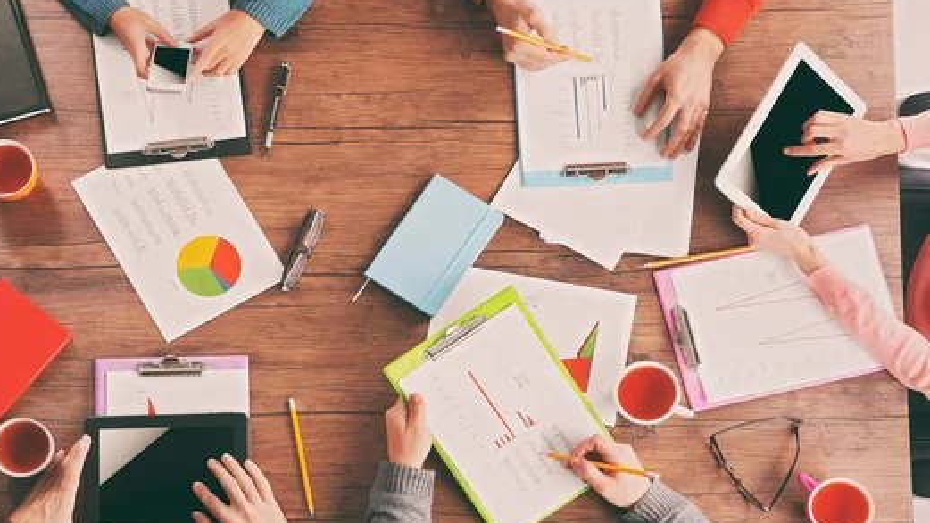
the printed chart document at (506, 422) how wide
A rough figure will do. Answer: 0.2 m.
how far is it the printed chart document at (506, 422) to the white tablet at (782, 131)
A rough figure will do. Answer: 0.6 m.
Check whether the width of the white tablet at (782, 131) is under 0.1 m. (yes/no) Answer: No.
